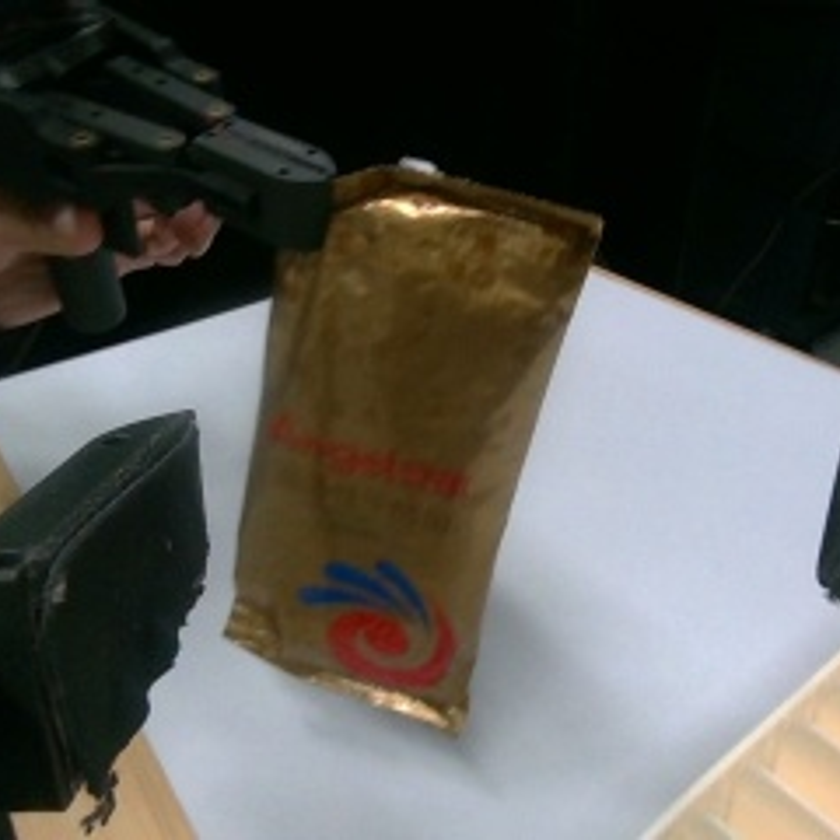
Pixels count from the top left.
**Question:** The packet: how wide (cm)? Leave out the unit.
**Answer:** 8.1

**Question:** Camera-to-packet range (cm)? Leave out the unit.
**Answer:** 20.3

